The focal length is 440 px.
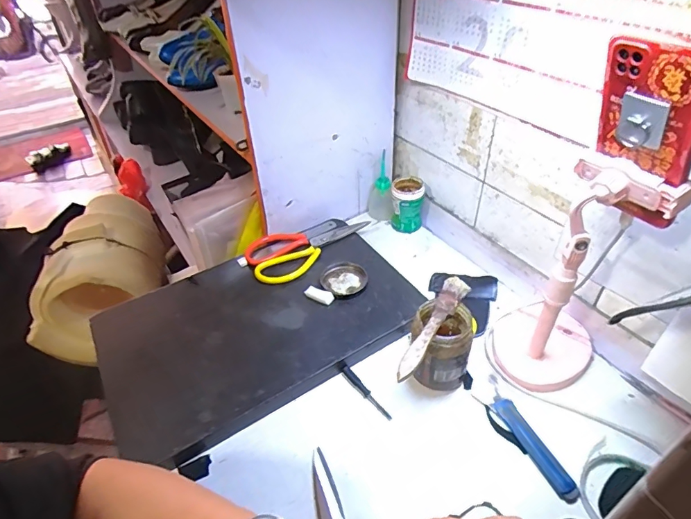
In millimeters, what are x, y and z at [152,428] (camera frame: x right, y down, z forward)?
(-213, 186, 489)

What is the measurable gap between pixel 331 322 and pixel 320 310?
2.7cm

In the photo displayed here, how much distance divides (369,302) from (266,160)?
26.3 cm

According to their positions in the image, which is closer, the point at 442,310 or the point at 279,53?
the point at 442,310

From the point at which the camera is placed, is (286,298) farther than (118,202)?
No

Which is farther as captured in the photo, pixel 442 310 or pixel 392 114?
pixel 392 114

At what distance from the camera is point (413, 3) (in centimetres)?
60.5

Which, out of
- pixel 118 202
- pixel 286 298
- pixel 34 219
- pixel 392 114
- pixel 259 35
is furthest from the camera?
pixel 34 219

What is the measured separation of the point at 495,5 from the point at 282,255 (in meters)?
0.436

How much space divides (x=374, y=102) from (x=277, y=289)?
33.7 centimetres

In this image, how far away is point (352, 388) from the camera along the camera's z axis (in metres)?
0.539

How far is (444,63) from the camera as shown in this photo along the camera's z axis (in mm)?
620

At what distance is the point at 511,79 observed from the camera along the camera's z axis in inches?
21.67

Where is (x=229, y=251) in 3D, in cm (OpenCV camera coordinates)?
(-19.4, -1.3, 74.1)

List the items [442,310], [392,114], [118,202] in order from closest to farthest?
[442,310] → [392,114] → [118,202]

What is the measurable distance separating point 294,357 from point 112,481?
0.893 feet

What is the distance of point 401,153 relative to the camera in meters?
0.790

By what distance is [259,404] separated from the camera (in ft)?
1.662

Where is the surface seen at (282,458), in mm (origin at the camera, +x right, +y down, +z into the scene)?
(-69, 218, 486)

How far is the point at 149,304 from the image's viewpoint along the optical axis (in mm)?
653

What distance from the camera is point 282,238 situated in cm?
72.6

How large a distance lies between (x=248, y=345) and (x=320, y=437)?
0.147 m

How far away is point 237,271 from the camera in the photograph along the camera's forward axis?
2.283ft
